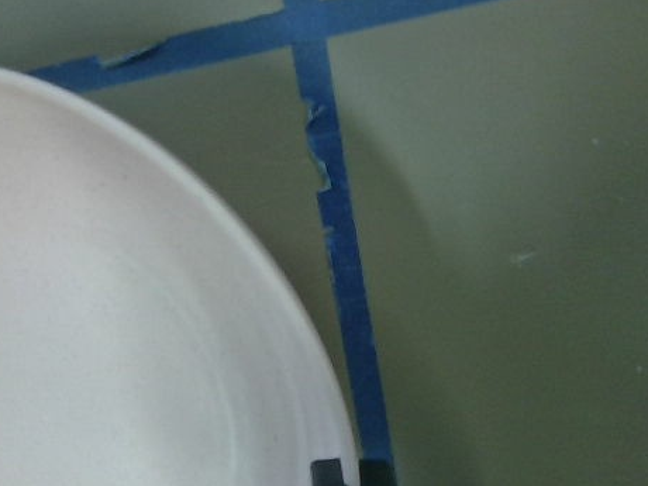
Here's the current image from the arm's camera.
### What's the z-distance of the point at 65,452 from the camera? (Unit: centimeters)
I'd say 20 centimeters.

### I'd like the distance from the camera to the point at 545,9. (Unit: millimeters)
The point at 545,9 sits about 172 millimeters away.

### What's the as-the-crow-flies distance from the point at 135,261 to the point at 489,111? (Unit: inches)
Roughly 4 inches.

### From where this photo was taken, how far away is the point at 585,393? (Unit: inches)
The depth is 8 inches.

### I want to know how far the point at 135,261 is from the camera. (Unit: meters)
About 0.18 meters from the camera.

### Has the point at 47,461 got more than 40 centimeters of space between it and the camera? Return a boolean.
false

